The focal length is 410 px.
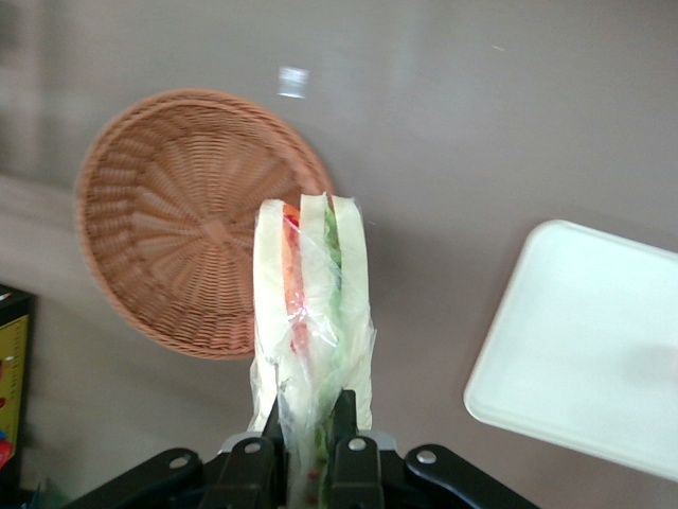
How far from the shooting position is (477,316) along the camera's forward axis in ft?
1.628

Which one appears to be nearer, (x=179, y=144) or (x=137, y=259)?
(x=179, y=144)

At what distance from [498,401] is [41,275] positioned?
2.014 ft

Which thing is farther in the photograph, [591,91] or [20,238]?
[20,238]

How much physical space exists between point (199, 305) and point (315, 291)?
0.388 meters

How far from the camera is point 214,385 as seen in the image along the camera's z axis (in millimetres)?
555

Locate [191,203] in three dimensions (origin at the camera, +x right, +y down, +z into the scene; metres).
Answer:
(-0.176, -0.067, 0.479)

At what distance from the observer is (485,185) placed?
1.498 feet

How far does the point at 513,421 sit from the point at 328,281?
46.7 centimetres

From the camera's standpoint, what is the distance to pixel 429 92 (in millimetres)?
438

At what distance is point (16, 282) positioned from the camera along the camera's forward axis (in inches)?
21.34

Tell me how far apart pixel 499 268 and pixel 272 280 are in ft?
1.246

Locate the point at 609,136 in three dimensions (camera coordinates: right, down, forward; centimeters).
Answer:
(28.3, -13.2, 43.2)

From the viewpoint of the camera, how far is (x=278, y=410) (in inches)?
5.26

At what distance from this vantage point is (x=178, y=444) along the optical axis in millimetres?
586

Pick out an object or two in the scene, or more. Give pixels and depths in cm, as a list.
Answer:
- brown bench (509, 116): 43.6 cm
- tray (577, 339): 48.9 cm
- sandwich (311, 309): 15.5 cm
- basket (179, 213): 48.3 cm

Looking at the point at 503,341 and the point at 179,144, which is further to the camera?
the point at 503,341

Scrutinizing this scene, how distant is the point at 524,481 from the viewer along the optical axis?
21.68 inches
